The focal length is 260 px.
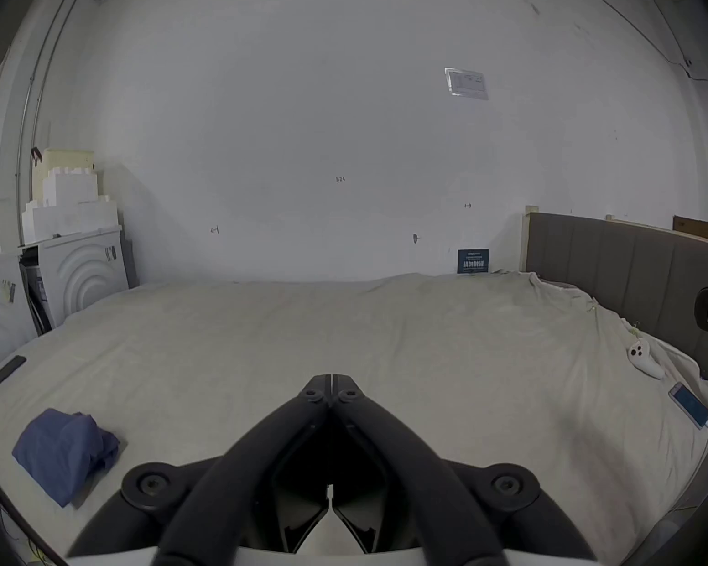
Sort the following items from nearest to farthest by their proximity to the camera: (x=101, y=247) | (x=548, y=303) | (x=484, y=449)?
(x=484, y=449), (x=548, y=303), (x=101, y=247)

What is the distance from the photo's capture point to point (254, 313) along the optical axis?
2.609ft

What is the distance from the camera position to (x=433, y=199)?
3.731 feet

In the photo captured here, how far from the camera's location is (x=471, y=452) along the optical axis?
0.31 meters

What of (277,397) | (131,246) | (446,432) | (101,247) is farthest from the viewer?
(131,246)

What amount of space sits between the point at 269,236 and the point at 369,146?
2.061 ft

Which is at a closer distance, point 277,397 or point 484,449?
point 484,449

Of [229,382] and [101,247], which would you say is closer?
[229,382]

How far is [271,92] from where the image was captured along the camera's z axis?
966 millimetres

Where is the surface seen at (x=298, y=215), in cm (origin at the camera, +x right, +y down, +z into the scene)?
(-25.7, -31.2, 114.9)

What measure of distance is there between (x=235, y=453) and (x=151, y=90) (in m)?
1.82

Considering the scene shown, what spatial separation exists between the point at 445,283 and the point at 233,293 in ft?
2.85

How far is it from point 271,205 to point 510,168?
1214mm

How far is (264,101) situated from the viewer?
3.209 ft

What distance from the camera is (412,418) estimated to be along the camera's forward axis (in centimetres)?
38.7

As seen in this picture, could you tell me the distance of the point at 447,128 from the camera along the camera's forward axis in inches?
40.83

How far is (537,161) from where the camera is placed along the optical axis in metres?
1.07

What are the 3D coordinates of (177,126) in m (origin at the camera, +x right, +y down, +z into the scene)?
(-0.924, -0.826, 0.980)

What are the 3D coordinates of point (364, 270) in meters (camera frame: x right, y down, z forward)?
(0.049, -0.058, 1.228)

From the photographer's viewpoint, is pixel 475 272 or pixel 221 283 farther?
pixel 475 272

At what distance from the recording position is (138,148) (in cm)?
99.5

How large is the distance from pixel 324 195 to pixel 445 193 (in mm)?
574

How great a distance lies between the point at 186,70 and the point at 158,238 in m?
0.99
